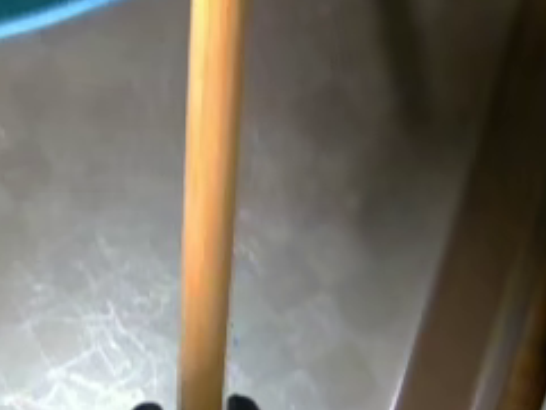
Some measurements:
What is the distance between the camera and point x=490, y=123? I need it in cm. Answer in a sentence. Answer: Point x=490, y=123 sits 15.4 cm from the camera.
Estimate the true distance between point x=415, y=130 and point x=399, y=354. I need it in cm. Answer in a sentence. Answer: The direct distance between point x=415, y=130 and point x=399, y=354 works out to 4.7 cm.
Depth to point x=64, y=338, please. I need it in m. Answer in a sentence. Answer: Seen from the camera, point x=64, y=338 lies at a depth of 0.165 m.
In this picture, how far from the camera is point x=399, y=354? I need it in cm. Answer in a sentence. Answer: Along the camera's viewing axis, point x=399, y=354 is 15.9 cm out.
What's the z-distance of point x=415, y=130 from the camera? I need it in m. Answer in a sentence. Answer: The depth of point x=415, y=130 is 0.155 m.
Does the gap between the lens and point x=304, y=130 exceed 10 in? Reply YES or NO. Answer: NO.
